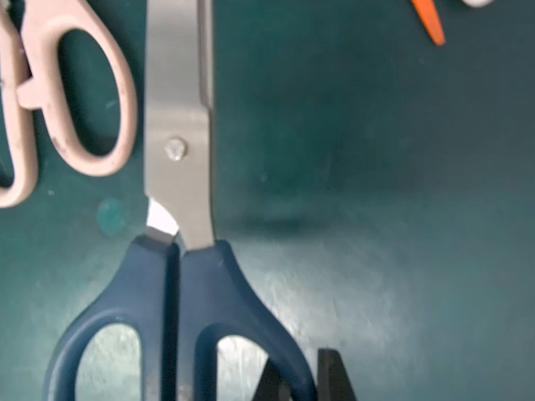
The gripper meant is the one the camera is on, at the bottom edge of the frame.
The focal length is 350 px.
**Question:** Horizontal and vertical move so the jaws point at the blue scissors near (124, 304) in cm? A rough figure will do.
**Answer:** left 4 centimetres, up 3 centimetres

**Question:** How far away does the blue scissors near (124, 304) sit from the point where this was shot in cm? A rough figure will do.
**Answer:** 8 centimetres

